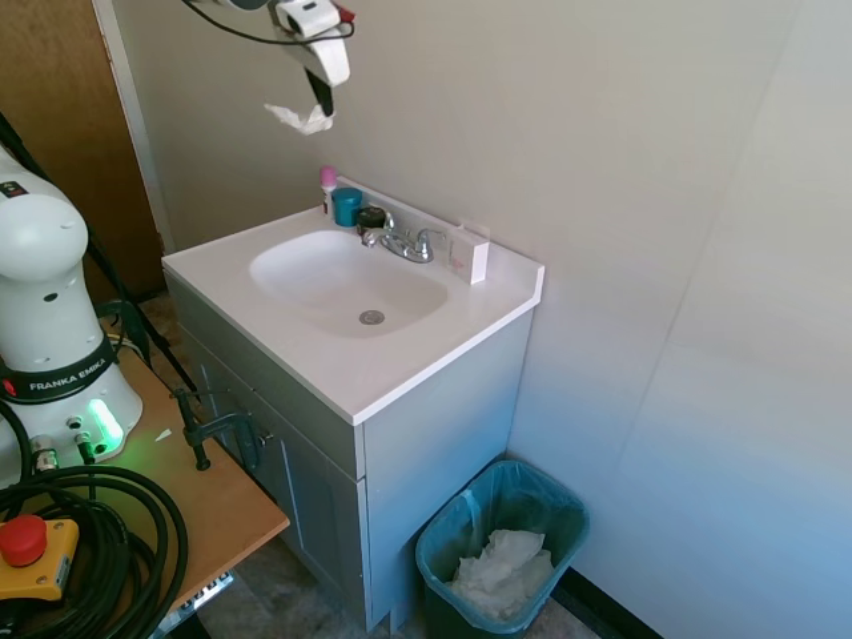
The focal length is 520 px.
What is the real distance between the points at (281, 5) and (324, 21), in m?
0.070
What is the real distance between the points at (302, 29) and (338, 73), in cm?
8.1
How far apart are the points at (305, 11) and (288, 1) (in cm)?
3.0
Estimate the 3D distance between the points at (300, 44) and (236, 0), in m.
0.159
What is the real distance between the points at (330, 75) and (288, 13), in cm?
10.0
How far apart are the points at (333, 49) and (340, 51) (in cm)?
1.1
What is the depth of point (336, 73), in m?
0.823
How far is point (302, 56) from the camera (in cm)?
86.8
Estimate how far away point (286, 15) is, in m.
0.781
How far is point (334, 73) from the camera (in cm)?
82.2
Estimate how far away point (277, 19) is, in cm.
80.5
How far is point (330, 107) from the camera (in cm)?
95.5
